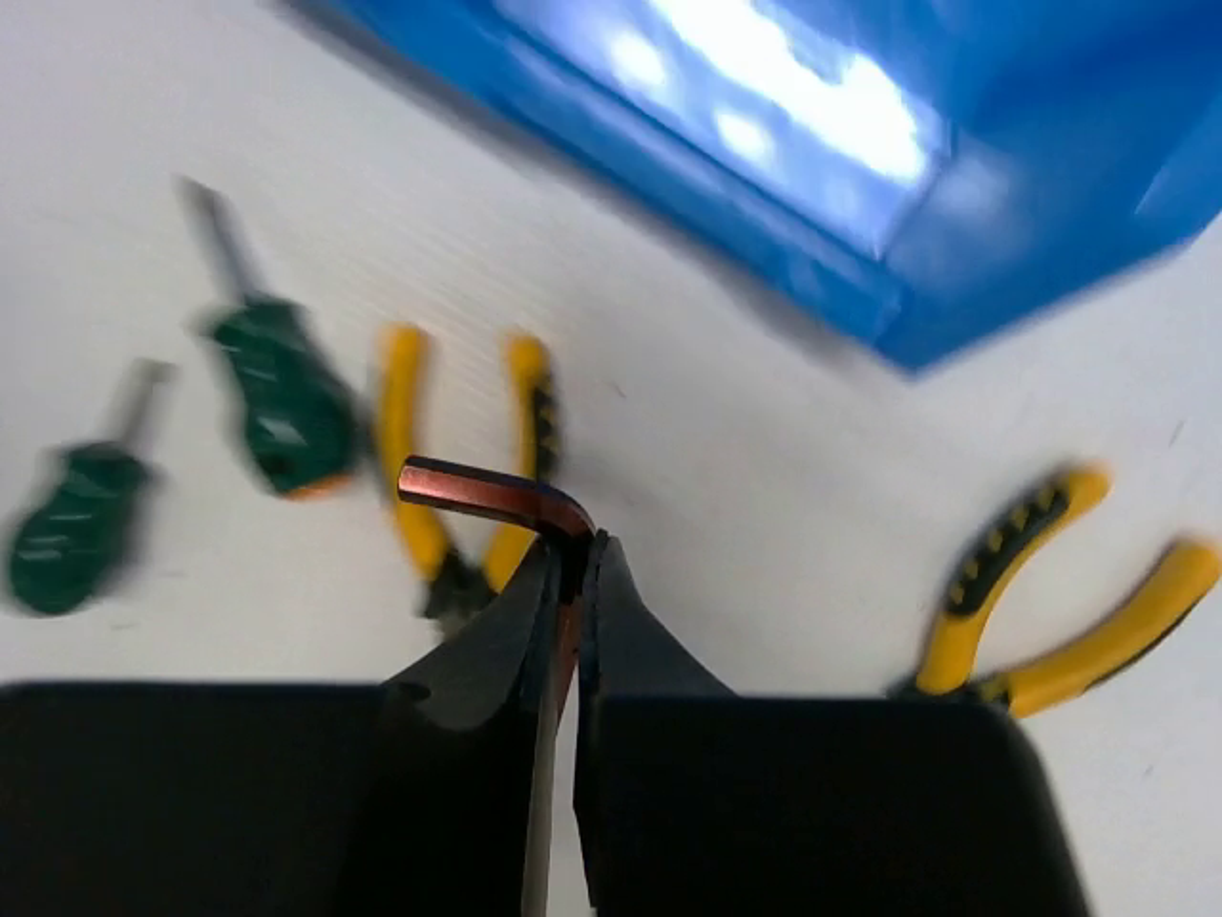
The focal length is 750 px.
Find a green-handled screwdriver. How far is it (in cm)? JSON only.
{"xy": [73, 539], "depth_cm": 24.2}
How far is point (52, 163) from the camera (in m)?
0.230
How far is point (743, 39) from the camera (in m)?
0.195
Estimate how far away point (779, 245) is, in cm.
16.4
